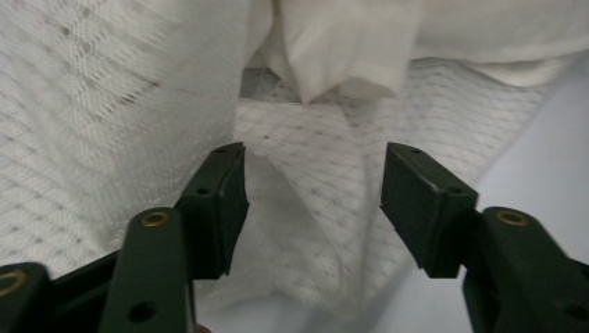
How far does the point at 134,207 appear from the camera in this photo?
108mm

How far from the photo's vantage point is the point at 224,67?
11.5 cm

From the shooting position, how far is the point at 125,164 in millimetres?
114

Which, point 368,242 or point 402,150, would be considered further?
point 368,242

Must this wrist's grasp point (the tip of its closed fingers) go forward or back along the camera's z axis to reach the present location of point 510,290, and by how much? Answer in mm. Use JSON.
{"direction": "back", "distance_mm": 59}

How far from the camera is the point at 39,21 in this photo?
3.39 inches

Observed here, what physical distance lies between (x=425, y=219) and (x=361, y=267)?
0.06 metres

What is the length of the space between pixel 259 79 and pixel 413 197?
0.12m

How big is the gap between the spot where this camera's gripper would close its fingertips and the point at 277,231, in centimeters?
3.5

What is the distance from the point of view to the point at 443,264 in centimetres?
7.7

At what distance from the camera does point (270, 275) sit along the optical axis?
13.3 cm

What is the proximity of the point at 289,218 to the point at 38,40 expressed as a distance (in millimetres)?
104

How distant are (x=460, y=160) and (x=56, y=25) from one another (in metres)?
0.17

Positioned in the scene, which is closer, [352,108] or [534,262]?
[534,262]

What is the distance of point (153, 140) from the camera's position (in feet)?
0.37

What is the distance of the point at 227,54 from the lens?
114mm

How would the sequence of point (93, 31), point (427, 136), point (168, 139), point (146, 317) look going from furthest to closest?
point (427, 136), point (168, 139), point (93, 31), point (146, 317)

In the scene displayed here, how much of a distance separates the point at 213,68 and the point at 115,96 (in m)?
0.03

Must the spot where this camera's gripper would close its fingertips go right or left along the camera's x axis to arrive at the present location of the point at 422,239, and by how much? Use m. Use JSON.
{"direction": "right", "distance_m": 0.023}

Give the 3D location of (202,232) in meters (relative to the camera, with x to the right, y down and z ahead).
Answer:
(-0.023, 0.017, 0.076)

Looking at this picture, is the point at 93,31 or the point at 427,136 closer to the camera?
the point at 93,31

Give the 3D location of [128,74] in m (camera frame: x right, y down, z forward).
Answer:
(-0.052, -0.029, 0.095)

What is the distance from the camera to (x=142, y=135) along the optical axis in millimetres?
111

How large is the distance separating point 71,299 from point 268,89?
133 mm

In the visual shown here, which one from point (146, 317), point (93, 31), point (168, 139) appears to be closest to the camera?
point (146, 317)

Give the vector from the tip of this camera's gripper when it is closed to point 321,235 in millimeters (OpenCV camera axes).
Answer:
(2, 24, 21)

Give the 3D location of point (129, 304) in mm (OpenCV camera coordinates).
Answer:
(-26, 23, 48)
